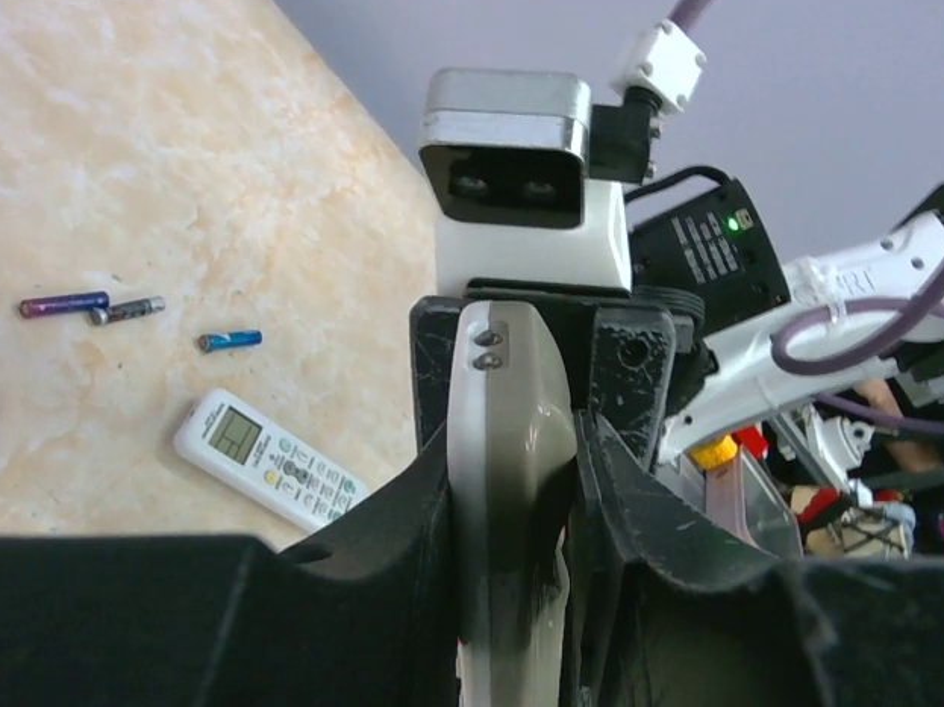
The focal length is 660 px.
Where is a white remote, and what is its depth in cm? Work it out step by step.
Position in the image: (229, 441)
Edge pixels: (249, 497), (291, 434)
Apparent size = sqrt((291 - 249)^2 + (497 - 434)^2) = 76 px
True size: about 4.7 cm
Depth = focal length * true size / apparent size = 660 * 4.7 / 76 = 40.8 cm
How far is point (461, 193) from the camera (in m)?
0.18
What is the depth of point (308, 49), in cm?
67.1
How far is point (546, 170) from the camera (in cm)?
16.9
